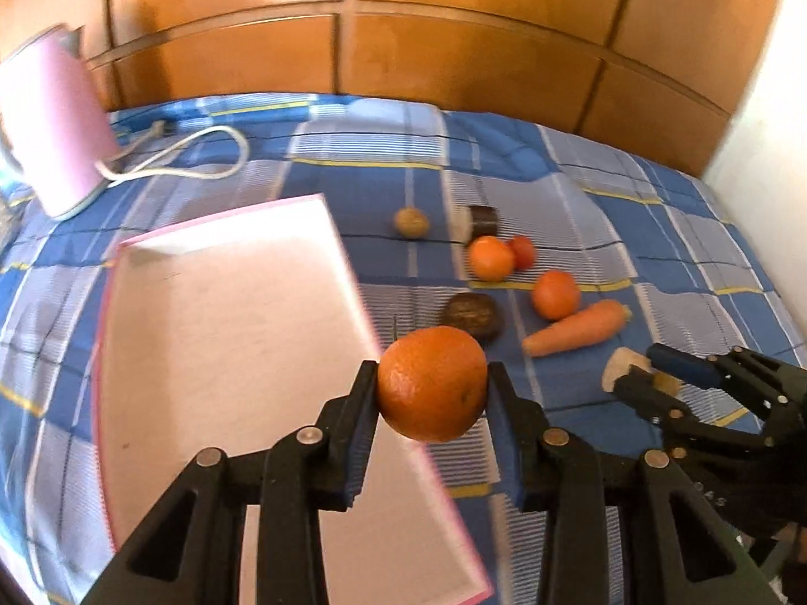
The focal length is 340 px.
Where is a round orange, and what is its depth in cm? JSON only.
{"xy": [556, 292], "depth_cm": 24.2}
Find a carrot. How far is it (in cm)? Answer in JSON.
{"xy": [593, 325], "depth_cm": 23.3}
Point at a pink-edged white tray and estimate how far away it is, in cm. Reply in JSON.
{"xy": [236, 323], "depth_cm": 20.9}
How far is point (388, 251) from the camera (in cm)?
28.1
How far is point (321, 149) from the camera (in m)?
0.352
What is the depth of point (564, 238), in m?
0.327
